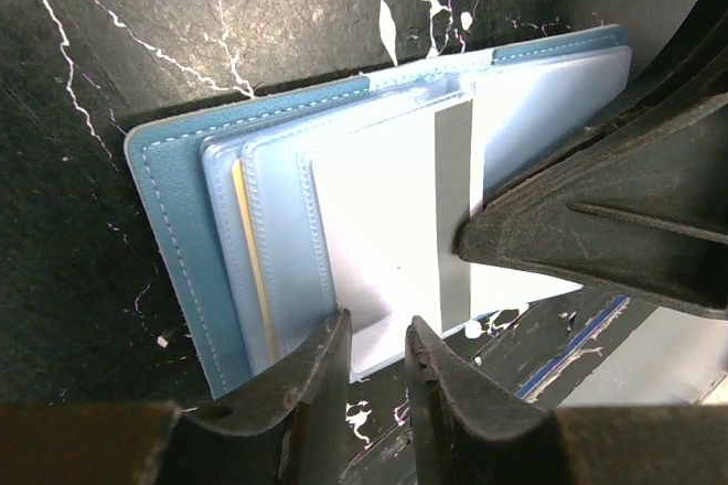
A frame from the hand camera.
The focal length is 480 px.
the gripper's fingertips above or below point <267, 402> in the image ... above
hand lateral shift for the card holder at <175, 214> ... left by 4.4 cm
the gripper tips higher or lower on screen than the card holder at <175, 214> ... lower
